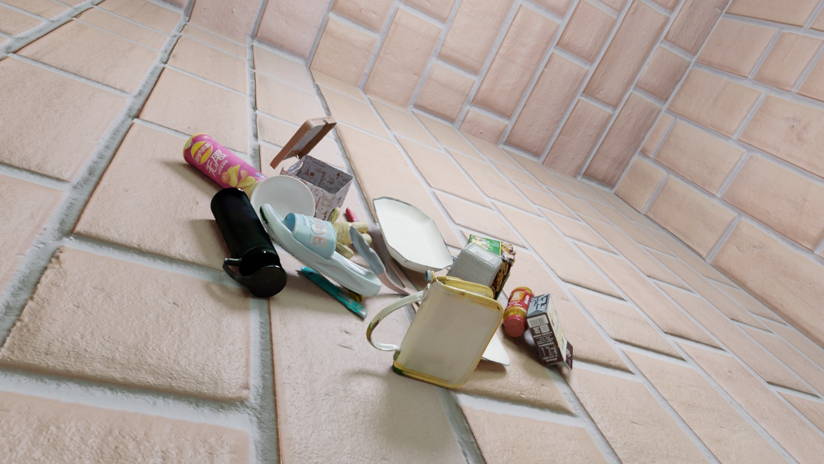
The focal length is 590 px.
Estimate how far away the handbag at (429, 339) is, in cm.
87.6
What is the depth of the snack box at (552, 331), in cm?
114.9
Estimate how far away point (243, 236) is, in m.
0.927
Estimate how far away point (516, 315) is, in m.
1.188
